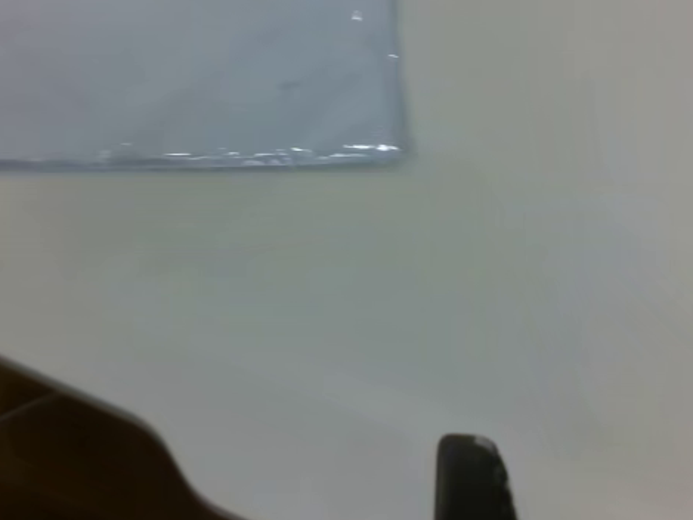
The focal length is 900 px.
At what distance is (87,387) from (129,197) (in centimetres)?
12.3

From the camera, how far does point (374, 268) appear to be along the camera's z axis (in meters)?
0.534

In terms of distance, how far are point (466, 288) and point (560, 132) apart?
13.3cm

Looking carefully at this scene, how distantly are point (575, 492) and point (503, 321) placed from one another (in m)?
0.101

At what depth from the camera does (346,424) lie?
0.488 meters

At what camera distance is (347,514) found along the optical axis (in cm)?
46.6

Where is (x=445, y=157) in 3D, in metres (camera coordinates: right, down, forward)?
(0.063, -0.065, 0.573)

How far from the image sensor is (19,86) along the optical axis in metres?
0.579

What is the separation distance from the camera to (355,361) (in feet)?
1.659

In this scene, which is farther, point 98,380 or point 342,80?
point 342,80

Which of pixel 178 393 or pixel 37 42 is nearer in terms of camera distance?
pixel 178 393

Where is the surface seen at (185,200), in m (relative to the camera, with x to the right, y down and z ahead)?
(-0.099, -0.037, 0.547)

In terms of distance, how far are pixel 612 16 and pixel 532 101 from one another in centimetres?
9.7

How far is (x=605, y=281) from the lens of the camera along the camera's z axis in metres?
0.539

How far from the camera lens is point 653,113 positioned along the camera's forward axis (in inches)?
23.56

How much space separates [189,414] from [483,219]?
8.35 inches

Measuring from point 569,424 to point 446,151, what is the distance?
18.6 cm

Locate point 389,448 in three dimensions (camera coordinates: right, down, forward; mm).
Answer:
(23, 101, 483)

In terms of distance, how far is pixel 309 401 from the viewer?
1.616 feet

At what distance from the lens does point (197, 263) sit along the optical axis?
1.731 ft
